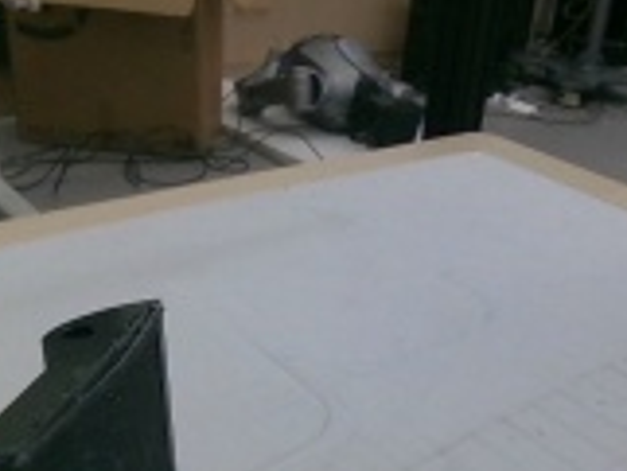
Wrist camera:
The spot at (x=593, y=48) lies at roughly 367.3 cm from the camera.
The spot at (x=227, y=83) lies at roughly 290.7 cm from the camera.
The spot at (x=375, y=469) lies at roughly 31.9 cm from the camera.
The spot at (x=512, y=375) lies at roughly 38.7 cm from the camera.
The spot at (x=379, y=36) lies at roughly 333.2 cm from the camera.
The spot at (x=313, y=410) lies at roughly 35.2 cm from the camera.
